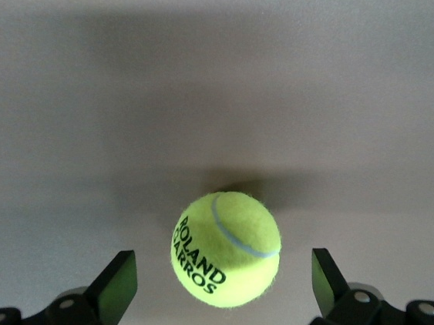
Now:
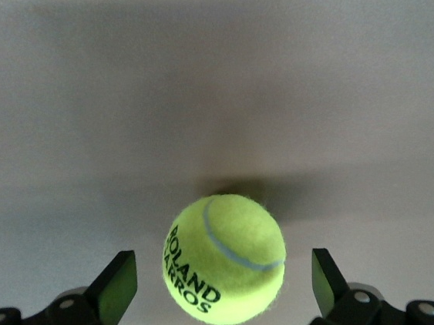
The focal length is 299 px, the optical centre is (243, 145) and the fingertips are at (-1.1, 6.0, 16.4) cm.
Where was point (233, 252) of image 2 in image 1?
[239, 240]
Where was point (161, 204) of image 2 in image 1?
[168, 198]
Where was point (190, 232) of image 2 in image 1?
[200, 221]
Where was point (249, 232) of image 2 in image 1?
[252, 223]
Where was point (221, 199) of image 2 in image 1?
[227, 195]
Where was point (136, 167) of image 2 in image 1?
[148, 163]
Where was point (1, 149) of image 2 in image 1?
[19, 145]
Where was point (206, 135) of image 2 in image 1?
[214, 137]
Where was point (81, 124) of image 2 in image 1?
[98, 124]
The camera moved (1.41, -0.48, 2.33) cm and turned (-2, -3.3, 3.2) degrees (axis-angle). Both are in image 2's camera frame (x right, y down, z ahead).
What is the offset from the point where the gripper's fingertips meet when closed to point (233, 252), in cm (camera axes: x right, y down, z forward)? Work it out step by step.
Same point in image 1: (239, 240)
Lens distortion: small
Without the rotation = (239, 240) rotated by (2, 3.3, -3.2) degrees = (261, 228)
Parallax in x = 261 - 233 = 28 px
Pixels from centre = 261 - 243 = 18 px
Depth = (focal length · move right - pixels from centre · move ahead) / parallax = (299 · 1.41 - 18 · 2.33) / 28 = (421.59 - 41.94) / 28 = 379.65 / 28 = 13.6 cm
Right of the camera = (x - centre x) · depth / focal length = (233 - 243) · 13.6 / 299 = -0.5 cm
Down from the camera = (y - centre y) · depth / focal length = (252 - 145) · 13.6 / 299 = 4.9 cm
From the fingertips = (right, down, depth) - fingertips = (-0.5, 4.9, 13.6) - (-1.1, 6.0, 16.4) = (0.6, -1.1, -2.8) cm
Is that point where the fingertips would close? maybe
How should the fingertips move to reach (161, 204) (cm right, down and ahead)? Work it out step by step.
Same point in image 1: (168, 198)
Lens distortion: small
Without the rotation = (168, 198) rotated by (2, 3.3, -3.2) degrees = (189, 190)
Parallax in x = 189 - 161 = 28 px
Pixels from centre = 189 - 243 = -54 px
Depth = (focal length · move right - pixels from centre · move ahead) / parallax = (299 · 1.41 - (-54) · 2.33) / 28 = (421.59 - (-125.82)) / 28 = 547.41 / 28 = 19.6 cm
Right of the camera = (x - centre x) · depth / focal length = (161 - 243) · 19.6 / 299 = -5.4 cm
Down from the camera = (y - centre y) · depth / focal length = (204 - 145) · 19.6 / 299 = 3.9 cm
From the fingertips = (right, down, depth) - fingertips = (-5.4, 3.9, 19.6) - (-1.1, 6.0, 16.4) = (-4.3, -2.1, 3.2) cm
Is that point where the fingertips would close? no
